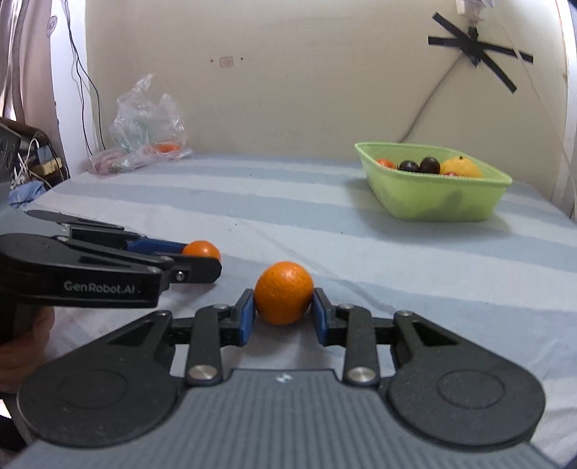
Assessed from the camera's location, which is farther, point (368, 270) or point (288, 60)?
point (288, 60)

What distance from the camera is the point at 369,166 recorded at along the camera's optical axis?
0.275 m

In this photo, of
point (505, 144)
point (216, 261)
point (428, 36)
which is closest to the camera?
point (216, 261)

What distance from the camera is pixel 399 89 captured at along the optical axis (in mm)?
410

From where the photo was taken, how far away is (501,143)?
0.370 metres

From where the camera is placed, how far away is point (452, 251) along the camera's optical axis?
200mm

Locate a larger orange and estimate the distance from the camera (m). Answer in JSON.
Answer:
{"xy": [283, 292], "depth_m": 0.129}

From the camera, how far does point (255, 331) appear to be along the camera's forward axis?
15.0 cm

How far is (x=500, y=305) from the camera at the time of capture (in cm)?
13.8

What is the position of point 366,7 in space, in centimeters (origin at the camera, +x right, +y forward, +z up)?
(15.7, 34.6, 41.2)

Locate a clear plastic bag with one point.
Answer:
[147, 119]

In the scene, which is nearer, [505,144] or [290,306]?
[290,306]

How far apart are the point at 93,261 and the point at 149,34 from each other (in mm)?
716

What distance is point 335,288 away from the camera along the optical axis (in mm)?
177

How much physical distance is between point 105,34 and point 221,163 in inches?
25.46

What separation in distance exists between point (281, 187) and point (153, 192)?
0.195 metres

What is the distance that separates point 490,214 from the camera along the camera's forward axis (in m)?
0.242

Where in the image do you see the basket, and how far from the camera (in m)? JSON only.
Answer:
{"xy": [435, 197], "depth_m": 0.225}

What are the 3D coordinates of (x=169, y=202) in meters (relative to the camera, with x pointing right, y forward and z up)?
(-0.147, 0.332, 0.037)

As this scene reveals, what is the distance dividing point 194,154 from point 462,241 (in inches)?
23.30
